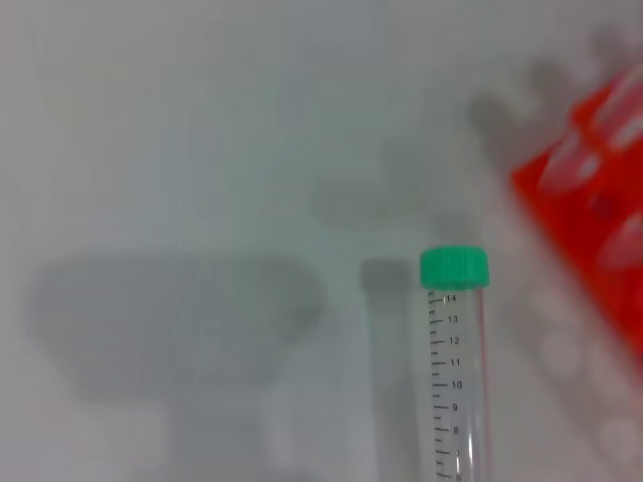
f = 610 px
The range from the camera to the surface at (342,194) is 24.7 cm.
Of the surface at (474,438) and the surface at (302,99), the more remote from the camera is the surface at (302,99).
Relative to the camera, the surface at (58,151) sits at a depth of 23.4 cm.
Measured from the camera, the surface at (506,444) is 22.8 cm away.
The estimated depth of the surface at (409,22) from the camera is 27.5 cm.
